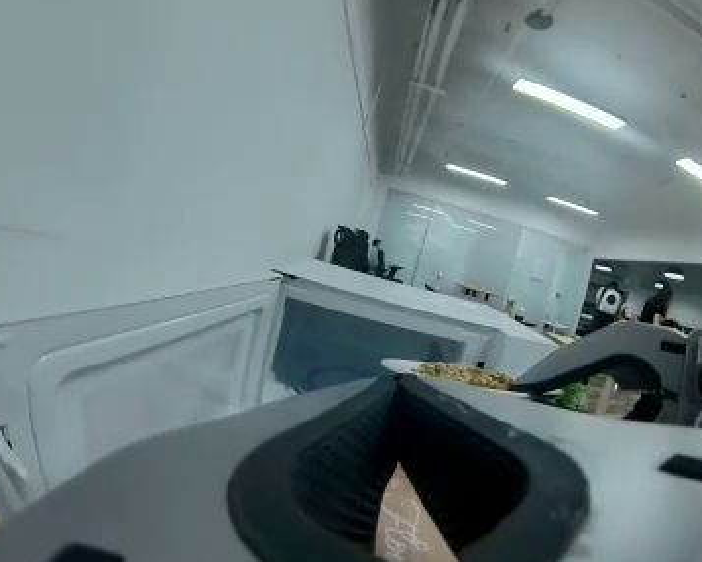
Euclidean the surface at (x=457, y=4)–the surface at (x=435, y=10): 0.5 feet
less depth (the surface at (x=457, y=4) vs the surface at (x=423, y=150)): The surface at (x=457, y=4)
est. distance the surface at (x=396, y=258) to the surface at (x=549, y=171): 11.2 feet
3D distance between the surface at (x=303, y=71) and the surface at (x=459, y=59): 10.0 feet
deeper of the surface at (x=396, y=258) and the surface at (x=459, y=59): The surface at (x=396, y=258)
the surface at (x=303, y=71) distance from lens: 3.3 feet
